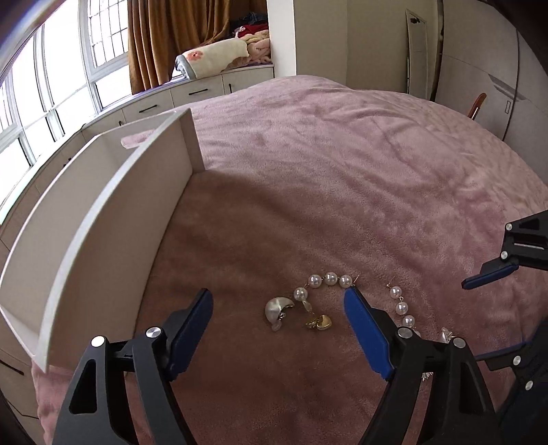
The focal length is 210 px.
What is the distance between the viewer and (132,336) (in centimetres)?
13.9

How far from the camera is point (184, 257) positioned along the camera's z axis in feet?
0.631

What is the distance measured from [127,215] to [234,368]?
14.7 centimetres

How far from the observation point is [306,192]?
24.0 centimetres

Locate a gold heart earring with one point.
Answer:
(320, 321)

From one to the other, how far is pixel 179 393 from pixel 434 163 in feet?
1.365

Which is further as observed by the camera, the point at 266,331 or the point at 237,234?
the point at 237,234

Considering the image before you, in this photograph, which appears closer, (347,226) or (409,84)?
(347,226)

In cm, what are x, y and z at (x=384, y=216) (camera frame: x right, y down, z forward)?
(12.2, -2.2, 21.4)

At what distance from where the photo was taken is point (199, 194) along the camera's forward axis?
0.248m

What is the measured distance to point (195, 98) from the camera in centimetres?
111.4

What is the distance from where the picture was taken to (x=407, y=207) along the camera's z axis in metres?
0.221

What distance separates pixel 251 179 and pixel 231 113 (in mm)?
246

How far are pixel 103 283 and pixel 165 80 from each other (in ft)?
5.890

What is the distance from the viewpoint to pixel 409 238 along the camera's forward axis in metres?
0.195

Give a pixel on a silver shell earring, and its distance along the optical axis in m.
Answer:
(277,307), 0.159 m

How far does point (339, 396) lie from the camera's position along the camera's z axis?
0.116m

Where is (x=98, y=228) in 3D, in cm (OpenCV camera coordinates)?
(-12.0, -0.5, 10.4)

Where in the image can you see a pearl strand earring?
[332,279]

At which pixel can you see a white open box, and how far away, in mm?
[103, 218], 110 mm

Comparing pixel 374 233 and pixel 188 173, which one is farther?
pixel 188 173
